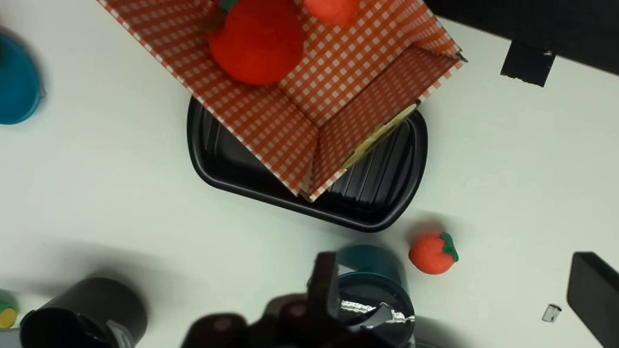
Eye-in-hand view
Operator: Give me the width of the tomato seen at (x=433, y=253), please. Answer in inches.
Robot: around 2.1 inches
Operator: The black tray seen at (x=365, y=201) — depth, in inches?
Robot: around 20.3 inches
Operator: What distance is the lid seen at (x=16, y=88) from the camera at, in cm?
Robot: around 46.8 centimetres
